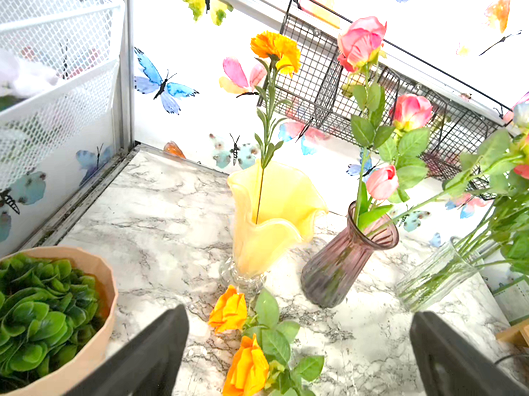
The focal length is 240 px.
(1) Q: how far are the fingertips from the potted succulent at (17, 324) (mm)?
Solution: From the end effector fingertips to the potted succulent at (17, 324) it is 302 millimeters.
